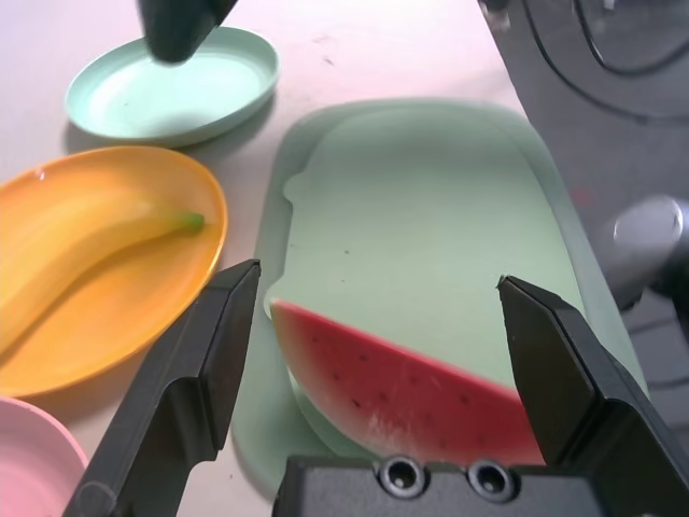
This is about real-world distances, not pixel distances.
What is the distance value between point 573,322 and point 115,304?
0.26 metres

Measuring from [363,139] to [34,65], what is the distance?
1.213ft

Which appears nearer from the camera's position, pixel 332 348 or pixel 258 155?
pixel 332 348

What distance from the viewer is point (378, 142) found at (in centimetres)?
34.7

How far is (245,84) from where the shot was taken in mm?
399

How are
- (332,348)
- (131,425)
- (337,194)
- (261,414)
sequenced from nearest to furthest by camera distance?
(131,425)
(332,348)
(261,414)
(337,194)

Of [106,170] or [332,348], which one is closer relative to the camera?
[332,348]

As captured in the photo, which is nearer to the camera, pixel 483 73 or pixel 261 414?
pixel 261 414

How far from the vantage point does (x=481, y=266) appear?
0.869ft

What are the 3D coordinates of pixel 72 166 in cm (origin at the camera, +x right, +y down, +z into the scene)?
(-20.9, -7.3, 32.4)

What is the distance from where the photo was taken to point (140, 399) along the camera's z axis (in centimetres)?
7.3

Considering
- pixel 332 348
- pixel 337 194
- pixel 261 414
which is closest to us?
pixel 332 348

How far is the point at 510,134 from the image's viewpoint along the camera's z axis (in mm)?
344

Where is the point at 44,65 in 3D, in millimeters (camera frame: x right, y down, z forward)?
(-315, -206, 444)

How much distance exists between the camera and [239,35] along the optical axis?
0.43 meters

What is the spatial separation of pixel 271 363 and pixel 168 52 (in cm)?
24.8

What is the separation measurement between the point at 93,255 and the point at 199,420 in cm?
24.3

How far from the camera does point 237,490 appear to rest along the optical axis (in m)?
0.20

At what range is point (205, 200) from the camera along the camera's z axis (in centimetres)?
30.5

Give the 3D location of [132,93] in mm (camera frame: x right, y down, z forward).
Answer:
(-204, -162, 407)

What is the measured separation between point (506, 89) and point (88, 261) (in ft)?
1.21

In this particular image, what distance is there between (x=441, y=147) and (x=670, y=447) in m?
0.30

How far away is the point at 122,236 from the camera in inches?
11.27
